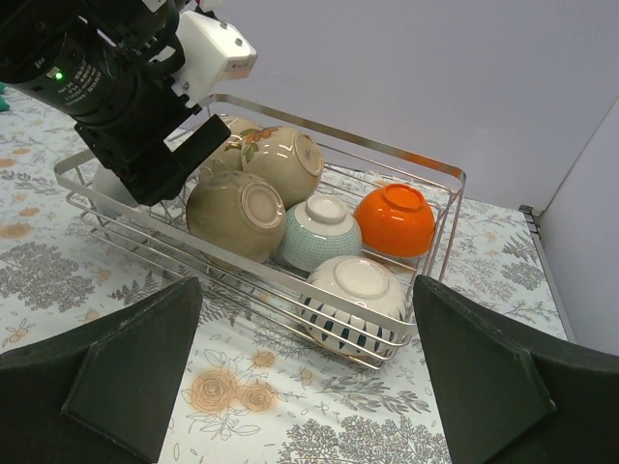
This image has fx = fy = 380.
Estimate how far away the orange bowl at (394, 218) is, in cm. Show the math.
Actual span ≈ 9.9 cm
Edges: (385, 185), (407, 257)
Span in the image = √((407 − 385)² + (257 − 185)²) = 75 px
Depth = focal length × actual span / span in the image = 380 × 9.9 / 75 = 50.2 cm
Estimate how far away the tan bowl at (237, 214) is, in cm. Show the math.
Actual span ≈ 10.3 cm
Edges: (191, 192), (284, 230)
Span in the image = √((284 − 191)² + (230 − 192)²) = 100 px
Depth = focal length × actual span / span in the image = 380 × 10.3 / 100 = 39.1 cm
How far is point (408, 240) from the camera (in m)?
0.47
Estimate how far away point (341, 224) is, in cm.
44.3
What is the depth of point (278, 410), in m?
0.34
